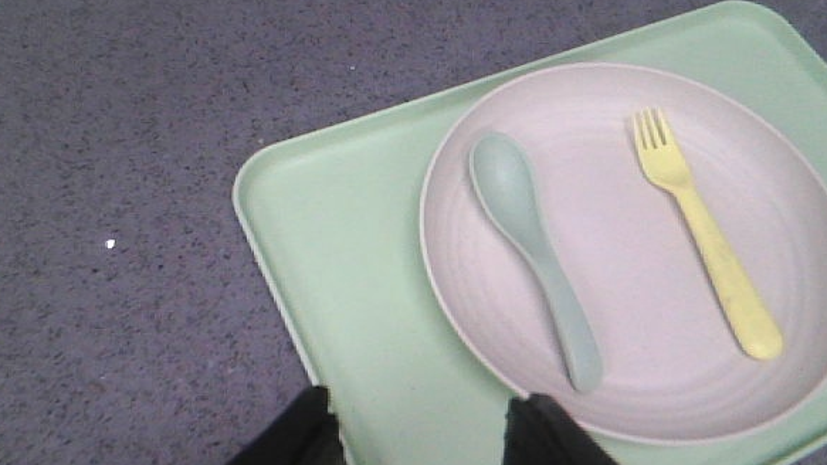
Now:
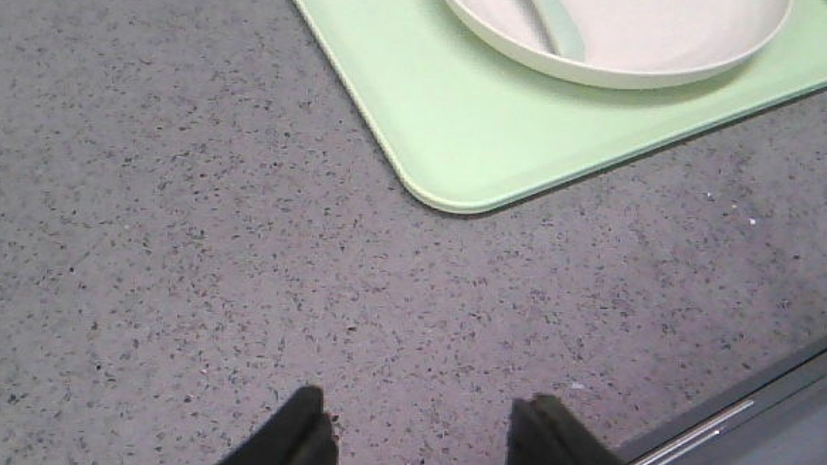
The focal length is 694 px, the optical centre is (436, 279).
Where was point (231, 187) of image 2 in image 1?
out of view
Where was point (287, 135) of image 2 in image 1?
out of view
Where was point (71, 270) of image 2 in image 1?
out of view
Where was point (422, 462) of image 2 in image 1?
out of view
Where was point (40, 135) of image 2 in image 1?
out of view
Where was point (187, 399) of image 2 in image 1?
out of view
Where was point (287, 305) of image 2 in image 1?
out of view
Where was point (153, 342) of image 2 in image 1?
out of view
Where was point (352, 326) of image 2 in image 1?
out of view
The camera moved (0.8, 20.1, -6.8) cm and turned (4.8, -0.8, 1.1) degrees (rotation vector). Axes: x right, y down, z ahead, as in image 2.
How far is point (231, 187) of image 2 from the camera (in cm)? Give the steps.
Match in image 1: out of view, so can't triangulate
Estimated depth ~ 34.5 cm
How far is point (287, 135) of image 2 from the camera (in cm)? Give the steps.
Match in image 1: out of view, so can't triangulate
Estimated depth ~ 36.6 cm
